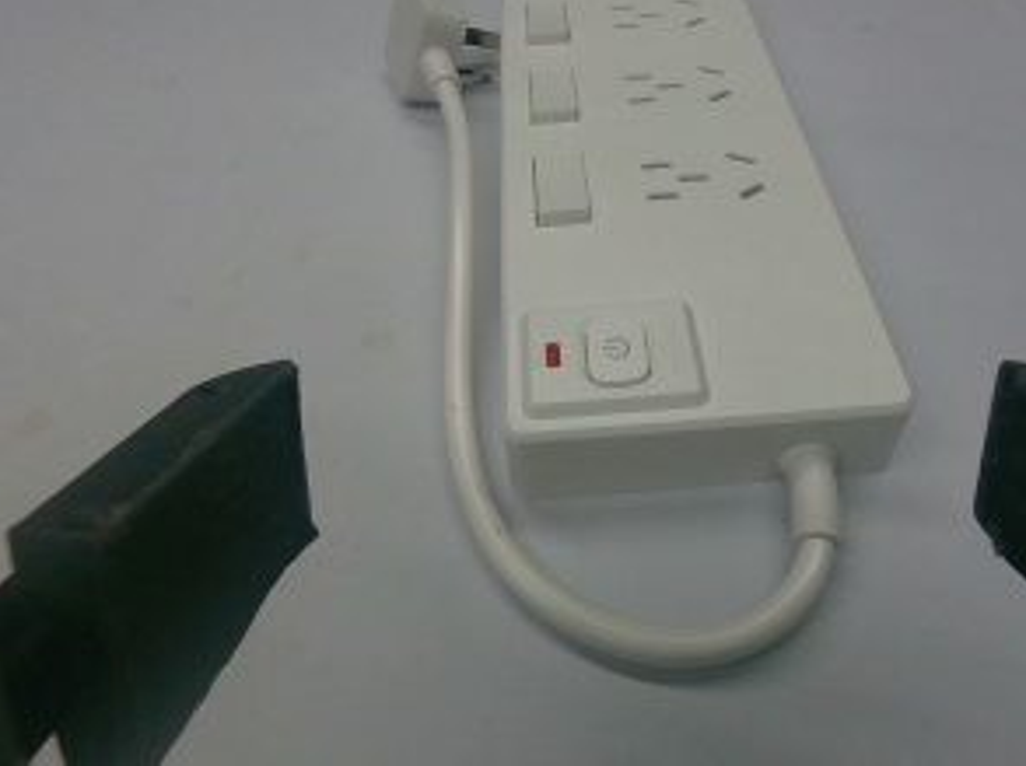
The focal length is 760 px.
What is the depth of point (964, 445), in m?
0.173
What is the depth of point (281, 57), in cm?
30.4
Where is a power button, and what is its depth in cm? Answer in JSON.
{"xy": [618, 365], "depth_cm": 15.9}
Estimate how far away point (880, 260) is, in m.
0.210
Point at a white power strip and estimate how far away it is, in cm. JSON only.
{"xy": [702, 355], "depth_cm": 16.2}
